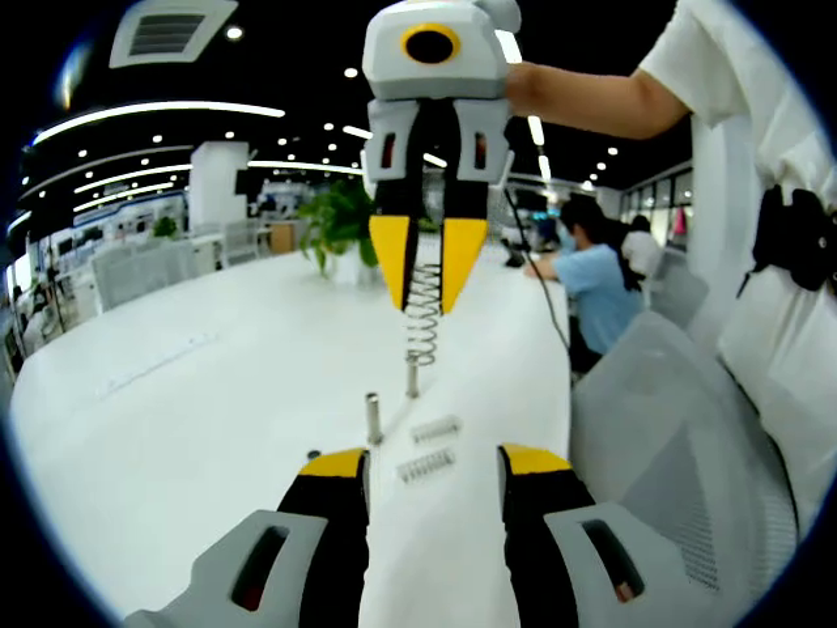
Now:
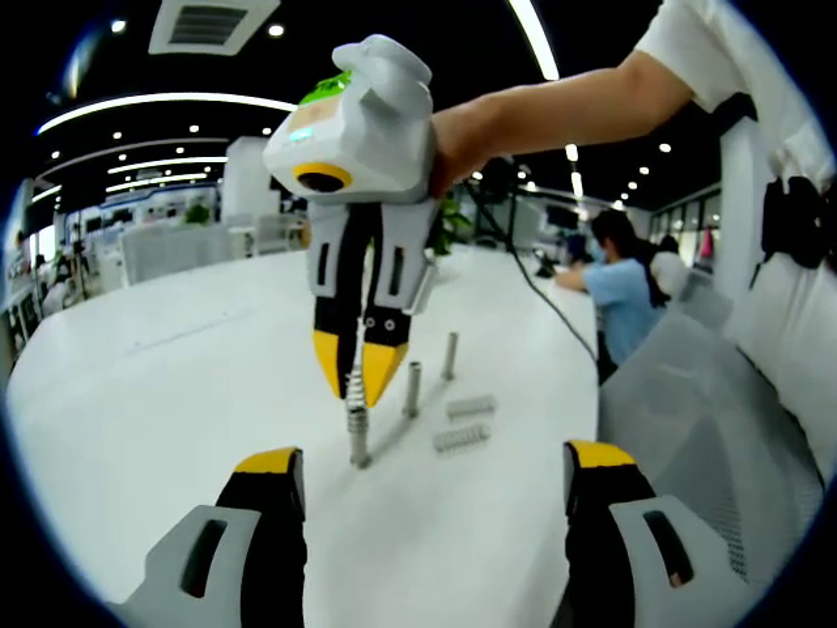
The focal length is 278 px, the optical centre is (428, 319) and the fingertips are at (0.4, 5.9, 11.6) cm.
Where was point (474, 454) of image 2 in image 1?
[440, 481]
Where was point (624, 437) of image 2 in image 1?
[594, 449]
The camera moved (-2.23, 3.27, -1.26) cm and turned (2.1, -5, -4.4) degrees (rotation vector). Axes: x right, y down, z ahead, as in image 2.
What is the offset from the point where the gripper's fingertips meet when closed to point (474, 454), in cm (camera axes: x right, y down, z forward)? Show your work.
Same point in image 1: (440, 481)
Lens distortion: too large to triangulate
Depth by eye: about 22.3 cm
Right of the camera: about 4.1 cm
Down from the camera: about 11.9 cm
Offset = (right, down, depth) - fingertips = (4.1, 11.9, 22.3) - (0.4, 5.9, 11.6) = (3.7, 6.0, 10.7) cm
Is that point where the fingertips would close? no
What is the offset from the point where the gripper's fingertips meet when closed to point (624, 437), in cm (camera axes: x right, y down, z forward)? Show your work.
Same point in image 1: (594, 449)
Lens distortion: large, but it mostly cancels out here
With the camera's turn undone = (594, 449) rotated by (-2.1, 5, 4.4) degrees = (621, 484)
Parallax in y = 484 - 437 = 47 px
Pixels from centre = 484 - 319 = 165 px
Depth = (focal length * move down - pixels from centre * move ahead) / parallax = (278 * 3.27 - 165 * (-1.26)) / 47 = (909.06 - (-207.9)) / 47 = 1116.96 / 47 = 23.8 cm
Right of the camera: about 22.5 cm
Down from the camera: about 13.5 cm
Offset = (right, down, depth) - fingertips = (22.5, 13.5, 23.8) - (0.4, 5.9, 11.6) = (22.1, 7.6, 12.2) cm
Is that point where the fingertips would close? no
